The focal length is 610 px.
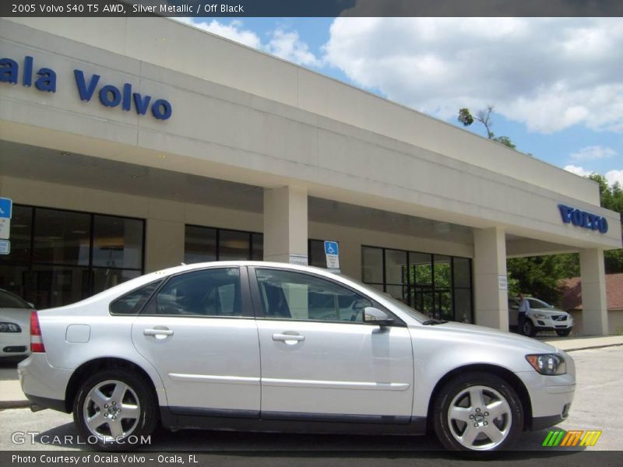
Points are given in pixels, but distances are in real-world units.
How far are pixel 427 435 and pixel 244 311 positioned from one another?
2182mm

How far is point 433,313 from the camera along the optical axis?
1036 inches

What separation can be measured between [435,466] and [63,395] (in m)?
3.18

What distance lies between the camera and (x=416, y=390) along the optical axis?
16.5 ft

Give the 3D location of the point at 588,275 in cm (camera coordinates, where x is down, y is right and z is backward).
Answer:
(178, 1184, -2602)

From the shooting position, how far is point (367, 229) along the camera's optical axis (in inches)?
892

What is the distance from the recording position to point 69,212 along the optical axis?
15.2 metres

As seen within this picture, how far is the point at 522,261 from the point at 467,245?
18.0 meters

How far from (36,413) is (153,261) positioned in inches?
369

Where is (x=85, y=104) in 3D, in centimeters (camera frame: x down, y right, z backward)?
(-207, -364, -977)

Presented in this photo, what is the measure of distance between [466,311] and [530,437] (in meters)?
22.7

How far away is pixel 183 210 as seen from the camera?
17.1 m

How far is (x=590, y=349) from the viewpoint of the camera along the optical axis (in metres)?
18.9

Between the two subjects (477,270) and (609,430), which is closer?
(609,430)

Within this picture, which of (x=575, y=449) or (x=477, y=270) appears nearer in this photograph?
(x=575, y=449)

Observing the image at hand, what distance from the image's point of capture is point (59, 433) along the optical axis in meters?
5.91

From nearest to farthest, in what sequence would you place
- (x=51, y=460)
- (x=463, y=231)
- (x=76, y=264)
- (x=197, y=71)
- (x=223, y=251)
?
(x=51, y=460) → (x=197, y=71) → (x=76, y=264) → (x=223, y=251) → (x=463, y=231)

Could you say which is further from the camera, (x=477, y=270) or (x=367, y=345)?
(x=477, y=270)

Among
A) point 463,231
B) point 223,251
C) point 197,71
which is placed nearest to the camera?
point 197,71

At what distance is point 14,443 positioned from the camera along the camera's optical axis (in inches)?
222

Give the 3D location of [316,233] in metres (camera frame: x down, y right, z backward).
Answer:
(-0.01, 0.17, -20.80)

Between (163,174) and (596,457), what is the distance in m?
10.5

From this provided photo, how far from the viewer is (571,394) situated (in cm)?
532
